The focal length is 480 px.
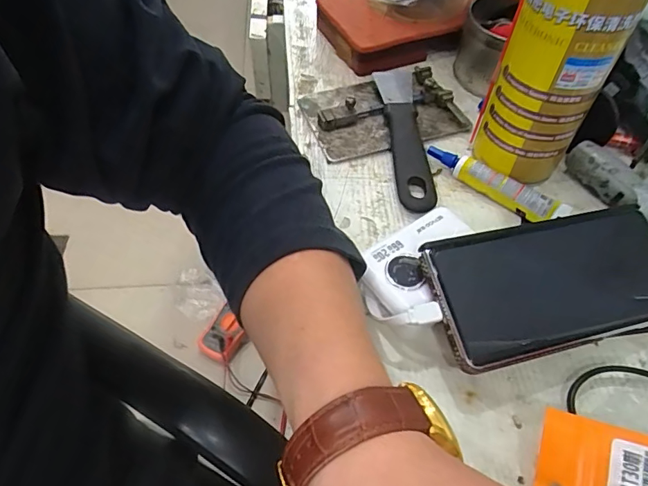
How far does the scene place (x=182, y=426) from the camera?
36.5 centimetres

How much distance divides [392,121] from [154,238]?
1022 mm

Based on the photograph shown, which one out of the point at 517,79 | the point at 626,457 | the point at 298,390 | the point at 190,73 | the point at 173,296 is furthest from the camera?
the point at 173,296

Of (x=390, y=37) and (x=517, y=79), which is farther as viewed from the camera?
(x=390, y=37)

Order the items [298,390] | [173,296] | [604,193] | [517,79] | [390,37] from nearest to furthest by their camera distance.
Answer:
1. [298,390]
2. [517,79]
3. [604,193]
4. [390,37]
5. [173,296]

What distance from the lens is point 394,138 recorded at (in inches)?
15.01

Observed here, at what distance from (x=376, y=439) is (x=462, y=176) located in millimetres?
241

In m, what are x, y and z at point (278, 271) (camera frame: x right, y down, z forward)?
(-0.022, 0.014, 0.232)

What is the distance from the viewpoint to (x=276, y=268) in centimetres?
23.3

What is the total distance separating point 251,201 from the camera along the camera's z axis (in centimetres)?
26.0

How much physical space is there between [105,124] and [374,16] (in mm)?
327

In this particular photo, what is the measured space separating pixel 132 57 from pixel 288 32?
1.034 ft

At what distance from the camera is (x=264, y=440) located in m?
0.377

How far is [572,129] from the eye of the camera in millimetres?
322

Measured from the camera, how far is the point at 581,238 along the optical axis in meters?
0.301

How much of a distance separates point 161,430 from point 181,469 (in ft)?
0.124

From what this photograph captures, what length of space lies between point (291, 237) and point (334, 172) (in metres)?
0.145

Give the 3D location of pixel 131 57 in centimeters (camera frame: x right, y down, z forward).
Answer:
(-9.2, -8.8, 22.8)

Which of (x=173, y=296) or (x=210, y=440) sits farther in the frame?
(x=173, y=296)

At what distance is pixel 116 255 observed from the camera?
48.51 inches

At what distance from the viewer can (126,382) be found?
1.210 feet

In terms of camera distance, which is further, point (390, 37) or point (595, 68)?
point (390, 37)

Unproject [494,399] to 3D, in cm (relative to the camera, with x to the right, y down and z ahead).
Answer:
(9.5, 8.7, 26.6)
